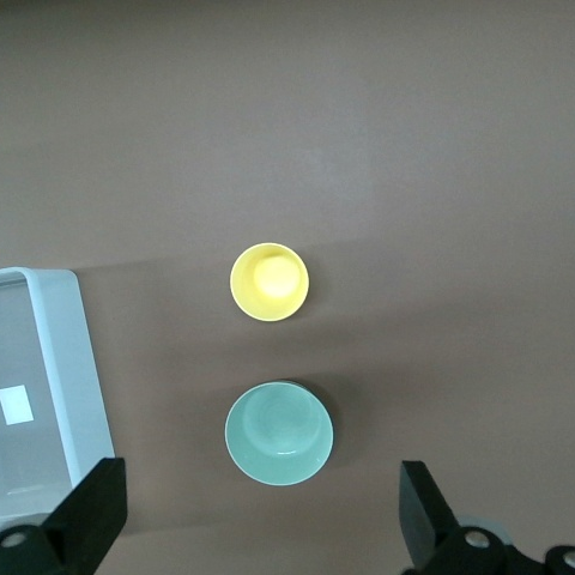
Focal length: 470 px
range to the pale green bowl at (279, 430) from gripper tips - 405 millimetres.
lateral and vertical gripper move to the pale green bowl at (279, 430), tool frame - Left by 8 millimetres / down by 137 millimetres.
